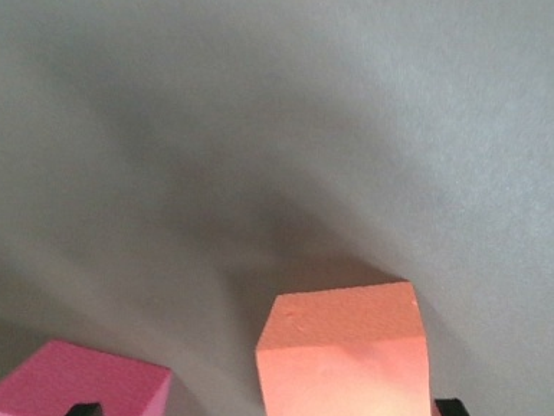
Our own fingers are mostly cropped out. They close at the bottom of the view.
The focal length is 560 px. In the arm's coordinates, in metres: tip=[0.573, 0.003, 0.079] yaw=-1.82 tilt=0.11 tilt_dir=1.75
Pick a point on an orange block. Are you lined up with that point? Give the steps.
Orange block: pixel (343, 351)
Where the gripper would land: (283, 366)
Gap right in the image ~ 0.020 m
Gap up in the image ~ 0.006 m
Image right, in the arm's axes = (cos(yaw), sin(yaw)) = (cos(-1.82), sin(-1.82)) = (-0.247, -0.969)
Image up, in the arm's axes = (-sin(yaw), cos(yaw)) = (0.969, -0.247)
Move = gap right * image right + gap up * image up = 0.020 * (-0.247, -0.969) + 0.006 * (0.969, -0.247) = (0.001, -0.021) m
New position = tip + move = (0.573, 0.003) + (0.001, -0.021) = (0.574, -0.018) m
Length of the move = sqrt(0.001**2 + (-0.021)**2) = 0.021 m
Lined up (within 0.02 m)? 0.021 >= 0.02, so no
